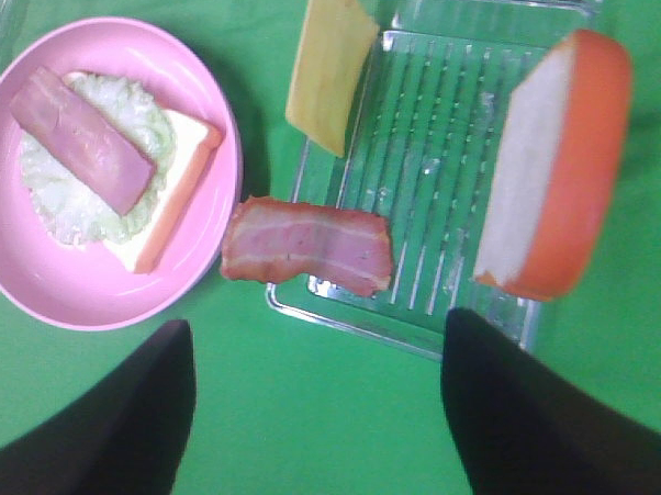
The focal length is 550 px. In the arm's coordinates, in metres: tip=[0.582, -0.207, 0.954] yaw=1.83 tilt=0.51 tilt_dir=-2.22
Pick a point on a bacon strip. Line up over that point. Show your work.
Bacon strip: at (277, 242)
Spot straight below the gripper: (417, 275)
Offset right in the image ≈ -0.066 m
Offset up in the image ≈ 0.021 m
Image right, in the arm's axes = (cos(yaw), sin(yaw)) = (cos(1.83), sin(1.83)) = (-0.256, 0.967)
Image up, in the arm's axes = (-sin(yaw), cos(yaw)) = (-0.967, -0.256)
Move = offset right * image right + offset up * image up = -0.066 * (-0.256, 0.967) + 0.021 * (-0.967, -0.256) = (-0.003, -0.069) m
Target = tip + move = (0.582, -0.207) + (-0.003, -0.069) = (0.579, -0.276) m
Distance to move = sqrt((-0.003)^2 + (-0.069)^2) = 0.069 m
Lined up already (within 0.02 m)? 0.069 >= 0.02, so no
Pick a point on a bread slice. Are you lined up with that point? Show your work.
Bread slice: at (559, 152)
Spot straight below the gripper: (417, 275)
Offset right in the image ≈ 0.061 m
Offset up in the image ≈ 0.053 m
Image right, in the arm's axes = (cos(yaw), sin(yaw)) = (cos(1.83), sin(1.83)) = (-0.256, 0.967)
Image up, in the arm's axes = (-sin(yaw), cos(yaw)) = (-0.967, -0.256)
Move = offset right * image right + offset up * image up = 0.061 * (-0.256, 0.967) + 0.053 * (-0.967, -0.256) = (-0.067, 0.045) m
Target = tip + move = (0.582, -0.207) + (-0.067, 0.045) = (0.515, -0.162) m
Distance to move = sqrt((-0.067)^2 + 0.045^2) = 0.081 m
Lined up (within 0.02 m)? 0.081 >= 0.02, so no
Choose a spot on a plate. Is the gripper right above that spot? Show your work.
Plate: at (79, 289)
Spot straight below the gripper: (417, 275)
Offset right in the image ≈ -0.227 m
Offset up in the image ≈ -0.014 m
Image right, in the arm's axes = (cos(yaw), sin(yaw)) = (cos(1.83), sin(1.83)) = (-0.256, 0.967)
Image up, in the arm's axes = (-sin(yaw), cos(yaw)) = (-0.967, -0.256)
Move = offset right * image right + offset up * image up = -0.227 * (-0.256, 0.967) + (-0.014) * (-0.967, -0.256) = (0.072, -0.216) m
Target = tip + move = (0.582, -0.207) + (0.072, -0.216) = (0.654, -0.423) m
Distance to move = sqrt(0.072^2 + (-0.216)^2) = 0.228 m
Lined up (within 0.02 m)? 0.228 >= 0.02, so no
